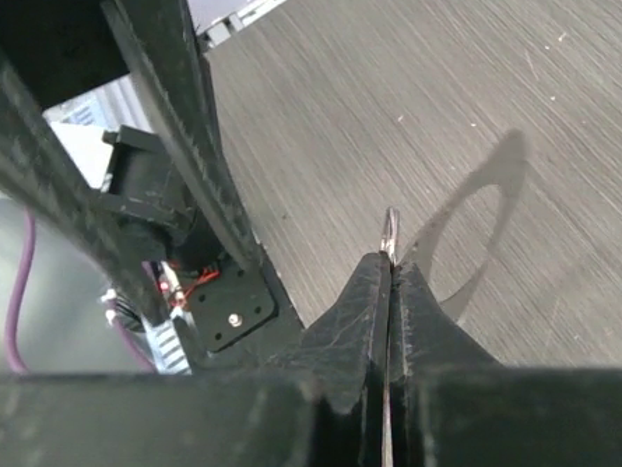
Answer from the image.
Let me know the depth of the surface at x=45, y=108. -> Estimated at 186 mm.
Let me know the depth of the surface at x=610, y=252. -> Estimated at 435 mm.
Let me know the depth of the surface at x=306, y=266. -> Estimated at 533 mm.
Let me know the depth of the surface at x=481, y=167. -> Estimated at 504 mm.
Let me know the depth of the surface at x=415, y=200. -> Estimated at 516 mm.
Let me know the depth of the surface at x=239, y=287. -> Estimated at 539 mm.
